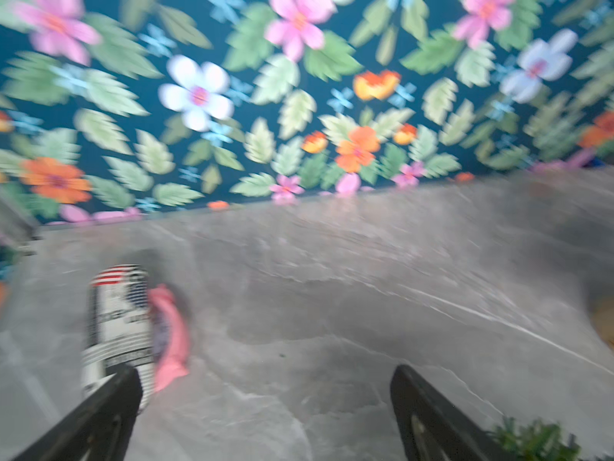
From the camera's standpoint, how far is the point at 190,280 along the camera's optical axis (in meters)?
0.367

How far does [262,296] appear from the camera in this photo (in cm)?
36.8

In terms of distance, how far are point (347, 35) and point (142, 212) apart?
16.18 inches

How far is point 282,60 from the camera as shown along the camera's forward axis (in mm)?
330

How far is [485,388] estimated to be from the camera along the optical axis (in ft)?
1.128

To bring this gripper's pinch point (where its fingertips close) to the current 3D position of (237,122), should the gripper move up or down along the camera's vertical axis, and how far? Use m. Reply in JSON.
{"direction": "up", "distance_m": 0.200}

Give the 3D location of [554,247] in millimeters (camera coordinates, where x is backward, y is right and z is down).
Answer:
(-497, 408, 28)

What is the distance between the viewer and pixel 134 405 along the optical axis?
0.068 m

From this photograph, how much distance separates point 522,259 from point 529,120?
23.6 cm

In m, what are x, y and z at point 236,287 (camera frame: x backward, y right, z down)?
(-0.370, -0.106, 0.079)

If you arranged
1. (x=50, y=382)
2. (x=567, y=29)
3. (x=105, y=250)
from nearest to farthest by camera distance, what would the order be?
(x=50, y=382), (x=105, y=250), (x=567, y=29)

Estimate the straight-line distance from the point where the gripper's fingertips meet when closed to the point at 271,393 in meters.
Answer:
0.245

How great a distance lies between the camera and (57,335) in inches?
11.58

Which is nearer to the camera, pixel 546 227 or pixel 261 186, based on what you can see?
pixel 261 186

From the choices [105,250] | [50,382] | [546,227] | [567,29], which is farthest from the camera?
[546,227]

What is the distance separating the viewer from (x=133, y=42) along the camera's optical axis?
26.8cm

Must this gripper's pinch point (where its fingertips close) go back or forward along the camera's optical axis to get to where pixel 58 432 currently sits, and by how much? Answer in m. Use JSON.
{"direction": "back", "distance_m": 0.045}

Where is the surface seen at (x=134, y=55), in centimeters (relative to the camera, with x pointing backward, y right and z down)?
(-27.8, -20.3, -19.3)

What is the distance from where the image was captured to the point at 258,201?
48.3cm

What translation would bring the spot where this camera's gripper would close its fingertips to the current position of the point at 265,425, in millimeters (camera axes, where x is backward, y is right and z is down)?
(-187, -34, 152)

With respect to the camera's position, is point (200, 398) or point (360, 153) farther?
point (360, 153)

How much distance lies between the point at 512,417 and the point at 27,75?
676 mm

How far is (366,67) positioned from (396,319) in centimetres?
32.6

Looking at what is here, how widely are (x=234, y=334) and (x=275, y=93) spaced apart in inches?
12.31

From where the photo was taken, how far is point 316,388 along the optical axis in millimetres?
311

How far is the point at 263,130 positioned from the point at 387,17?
20.0 cm

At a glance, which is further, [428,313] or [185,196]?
[185,196]
